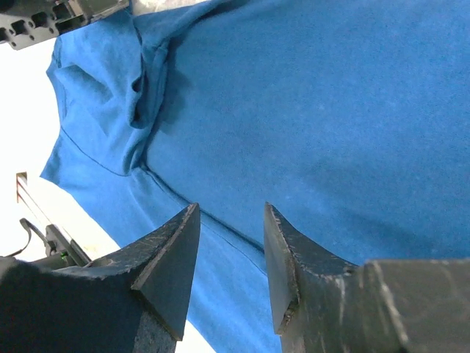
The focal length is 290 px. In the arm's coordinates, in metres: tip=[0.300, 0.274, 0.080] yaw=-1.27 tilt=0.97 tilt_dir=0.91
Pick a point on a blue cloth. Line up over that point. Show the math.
Blue cloth: pixel (324, 109)
Where the gripper would land: (294, 192)
Gap right in the picture ~ 0.019 m
Gap up in the picture ~ 0.054 m
Picture right, in the arm's axes = (cos(yaw), sin(yaw)) = (cos(-1.27), sin(-1.27)) = (0.296, -0.955)
Picture up, in the arm's axes = (-sin(yaw), cos(yaw)) = (0.955, 0.296)
Move = gap right * picture right + gap up * picture up = 0.019 * (0.296, -0.955) + 0.054 * (0.955, 0.296) = (0.057, -0.002) m
Target = tip + move = (0.300, 0.274) + (0.057, -0.002) = (0.357, 0.272) m
Length of the move = sqrt(0.057**2 + (-0.002)**2) = 0.057 m
Lined up before moving (within 0.02 m)? 0.057 >= 0.02, so no
